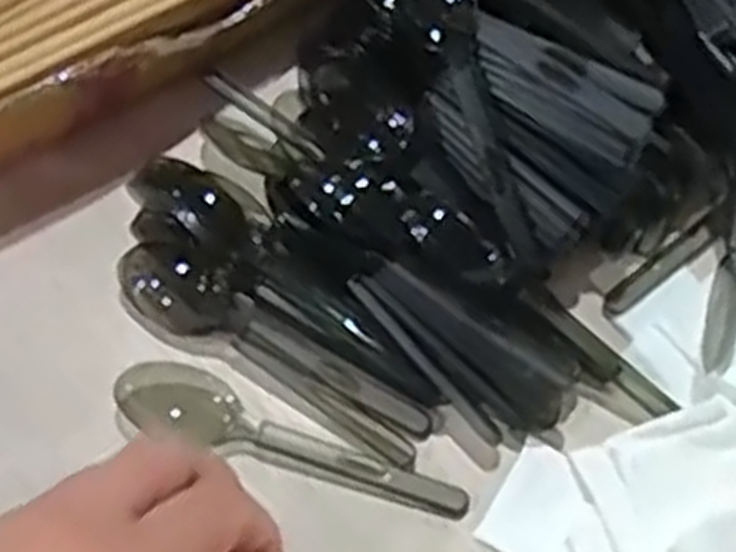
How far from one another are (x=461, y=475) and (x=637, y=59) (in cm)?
16.8

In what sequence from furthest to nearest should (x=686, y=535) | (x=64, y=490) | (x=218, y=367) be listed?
(x=218, y=367) → (x=686, y=535) → (x=64, y=490)

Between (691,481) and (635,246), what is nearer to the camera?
(691,481)

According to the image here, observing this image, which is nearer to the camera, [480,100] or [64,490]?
[64,490]

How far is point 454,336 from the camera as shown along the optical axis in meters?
0.415

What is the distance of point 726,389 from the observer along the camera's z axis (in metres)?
0.412

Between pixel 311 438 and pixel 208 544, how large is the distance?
0.287 ft

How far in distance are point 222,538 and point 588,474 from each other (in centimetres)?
14.0

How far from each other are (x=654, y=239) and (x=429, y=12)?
0.427 ft

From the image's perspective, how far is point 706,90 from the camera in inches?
17.21

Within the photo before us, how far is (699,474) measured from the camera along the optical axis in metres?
0.389

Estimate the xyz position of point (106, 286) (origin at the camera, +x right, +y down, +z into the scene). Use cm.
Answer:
(-9.9, 0.4, 42.8)

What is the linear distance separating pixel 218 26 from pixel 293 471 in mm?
179

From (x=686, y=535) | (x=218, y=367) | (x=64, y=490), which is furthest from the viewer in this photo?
(x=218, y=367)

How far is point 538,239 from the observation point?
1.373 ft

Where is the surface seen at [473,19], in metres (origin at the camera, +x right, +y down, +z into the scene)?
(0.039, -0.095, 0.414)

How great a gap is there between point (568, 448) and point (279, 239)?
0.133m

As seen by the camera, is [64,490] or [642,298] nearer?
[64,490]

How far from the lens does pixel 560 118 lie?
41.5cm

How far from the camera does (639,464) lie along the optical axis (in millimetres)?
394

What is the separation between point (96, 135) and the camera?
0.467 m

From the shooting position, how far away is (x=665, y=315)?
0.437 metres

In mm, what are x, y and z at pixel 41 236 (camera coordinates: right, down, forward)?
(-126, -15, 436)
